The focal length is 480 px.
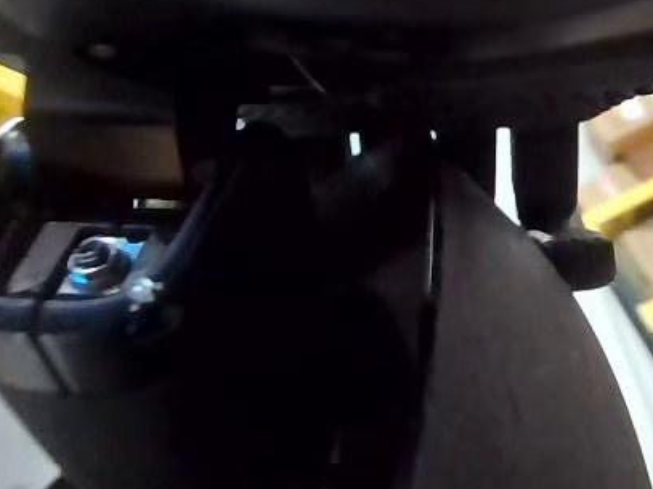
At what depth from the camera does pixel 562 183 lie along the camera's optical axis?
12.6 cm

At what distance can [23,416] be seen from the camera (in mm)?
58

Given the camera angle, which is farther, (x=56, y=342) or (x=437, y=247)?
(x=437, y=247)

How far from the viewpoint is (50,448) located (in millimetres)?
60

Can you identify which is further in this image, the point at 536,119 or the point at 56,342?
the point at 536,119

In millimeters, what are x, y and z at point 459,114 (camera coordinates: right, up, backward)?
(19, 19, -68)

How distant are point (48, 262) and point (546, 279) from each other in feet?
0.23

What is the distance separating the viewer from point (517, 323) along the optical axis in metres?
0.07

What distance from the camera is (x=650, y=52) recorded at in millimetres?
54

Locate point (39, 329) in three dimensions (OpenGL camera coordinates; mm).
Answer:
(-26, -8, -50)

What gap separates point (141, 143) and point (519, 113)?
51mm

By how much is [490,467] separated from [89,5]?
6.7cm

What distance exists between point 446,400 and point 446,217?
30 mm

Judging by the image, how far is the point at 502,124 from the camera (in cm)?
7.2

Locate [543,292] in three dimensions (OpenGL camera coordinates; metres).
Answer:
(0.035, -0.008, -0.076)

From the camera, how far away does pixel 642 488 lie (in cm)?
6.7

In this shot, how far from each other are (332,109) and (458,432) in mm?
47

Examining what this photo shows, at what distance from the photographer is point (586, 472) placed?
0.202 feet

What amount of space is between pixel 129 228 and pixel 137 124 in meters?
0.01

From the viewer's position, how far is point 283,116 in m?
0.07
